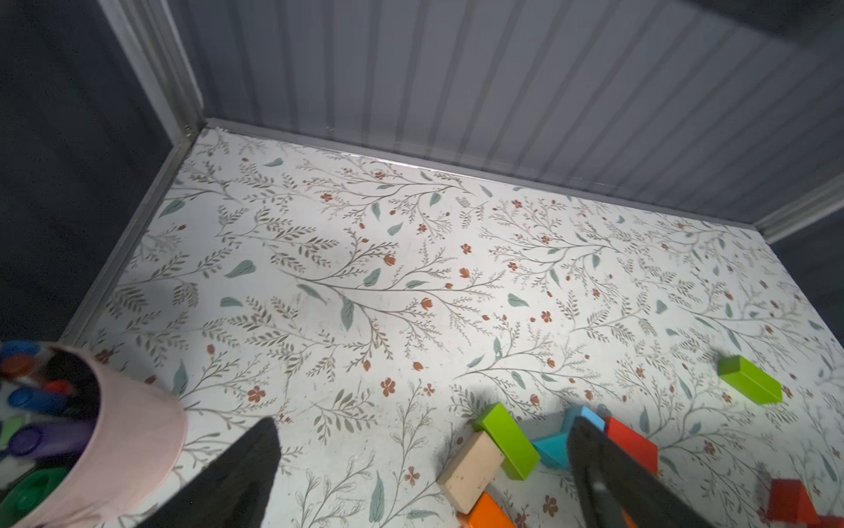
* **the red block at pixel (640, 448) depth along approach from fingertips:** 136 millimeters
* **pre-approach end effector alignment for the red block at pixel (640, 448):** 234 millimeters to the right, then 220 millimeters down
